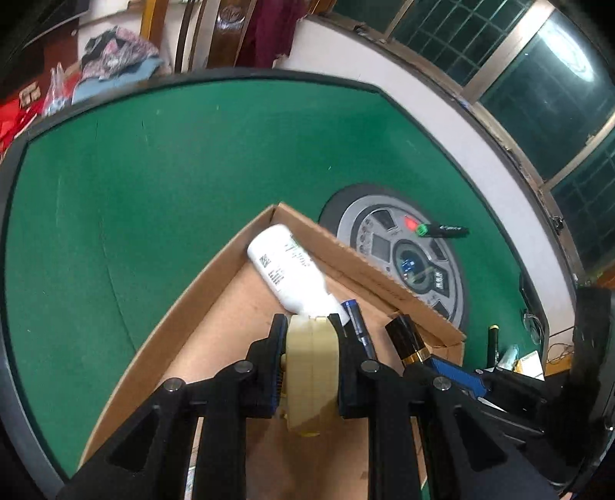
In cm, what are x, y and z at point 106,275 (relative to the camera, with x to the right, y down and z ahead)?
(-14.9, 1.2, 12.9)

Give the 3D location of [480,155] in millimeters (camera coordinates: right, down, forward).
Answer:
(889, -530, 873)

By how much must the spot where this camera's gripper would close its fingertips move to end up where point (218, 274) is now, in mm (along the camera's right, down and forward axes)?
(-54, -25, 9)

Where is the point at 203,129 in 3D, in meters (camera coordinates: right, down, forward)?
(-0.119, -0.151, 0.227)

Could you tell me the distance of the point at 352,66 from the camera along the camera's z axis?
113.9 cm

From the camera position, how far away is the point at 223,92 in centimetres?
27.6

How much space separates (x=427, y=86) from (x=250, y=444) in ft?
4.844

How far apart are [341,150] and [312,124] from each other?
0.212 ft

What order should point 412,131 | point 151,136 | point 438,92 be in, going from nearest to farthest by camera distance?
point 151,136 → point 412,131 → point 438,92

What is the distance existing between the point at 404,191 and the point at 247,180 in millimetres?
221

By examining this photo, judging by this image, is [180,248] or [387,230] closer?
[180,248]

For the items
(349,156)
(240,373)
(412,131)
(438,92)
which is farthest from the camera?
(438,92)

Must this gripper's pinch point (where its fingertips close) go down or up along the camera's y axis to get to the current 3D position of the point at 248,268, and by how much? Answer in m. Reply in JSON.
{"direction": "up", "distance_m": 0.028}

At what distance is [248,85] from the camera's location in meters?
0.310

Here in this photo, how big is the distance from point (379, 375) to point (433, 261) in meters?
0.236

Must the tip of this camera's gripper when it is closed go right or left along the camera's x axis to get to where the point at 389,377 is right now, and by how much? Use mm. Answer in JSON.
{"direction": "right", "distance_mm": 29}

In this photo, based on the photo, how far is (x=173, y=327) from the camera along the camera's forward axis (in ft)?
0.370

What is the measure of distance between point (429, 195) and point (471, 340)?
233mm

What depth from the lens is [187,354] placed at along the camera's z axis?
12.9 centimetres

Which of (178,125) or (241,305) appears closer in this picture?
(241,305)

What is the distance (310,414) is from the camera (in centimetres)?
7.4

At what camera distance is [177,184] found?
0.606ft

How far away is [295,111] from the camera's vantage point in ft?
1.020

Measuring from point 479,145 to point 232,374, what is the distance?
52.85 inches

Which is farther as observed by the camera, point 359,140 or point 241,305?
point 359,140

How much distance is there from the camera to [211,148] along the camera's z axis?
21.7 cm

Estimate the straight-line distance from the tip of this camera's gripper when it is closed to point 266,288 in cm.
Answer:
5.1
